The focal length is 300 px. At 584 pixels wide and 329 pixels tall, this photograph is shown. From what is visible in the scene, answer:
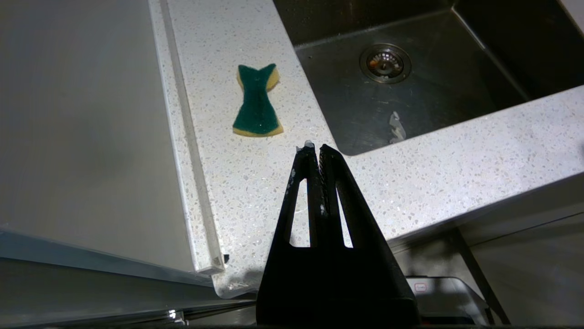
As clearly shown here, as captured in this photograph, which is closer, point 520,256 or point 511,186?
point 511,186

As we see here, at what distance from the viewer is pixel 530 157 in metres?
0.334

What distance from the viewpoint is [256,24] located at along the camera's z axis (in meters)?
0.400

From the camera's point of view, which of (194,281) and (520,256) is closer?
(194,281)

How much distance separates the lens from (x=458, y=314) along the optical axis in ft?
2.723

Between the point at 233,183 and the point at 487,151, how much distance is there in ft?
0.940

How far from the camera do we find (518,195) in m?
0.312

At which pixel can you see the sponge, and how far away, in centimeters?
[256, 101], 34.7 centimeters

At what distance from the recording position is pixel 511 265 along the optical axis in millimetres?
823

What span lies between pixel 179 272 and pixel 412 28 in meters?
0.728

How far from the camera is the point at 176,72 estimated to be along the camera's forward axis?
350 millimetres

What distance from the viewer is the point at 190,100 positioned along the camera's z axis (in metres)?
0.345

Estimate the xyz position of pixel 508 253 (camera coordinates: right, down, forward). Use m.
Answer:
(0.601, 0.238, 0.820)

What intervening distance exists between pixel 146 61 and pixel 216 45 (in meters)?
0.101

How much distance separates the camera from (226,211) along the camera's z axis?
0.984ft

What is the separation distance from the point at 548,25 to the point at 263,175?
0.630 meters

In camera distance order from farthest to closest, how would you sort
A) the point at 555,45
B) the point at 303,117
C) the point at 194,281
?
the point at 555,45 → the point at 303,117 → the point at 194,281

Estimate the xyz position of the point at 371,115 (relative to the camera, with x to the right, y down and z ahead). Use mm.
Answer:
(161, -106, 603)
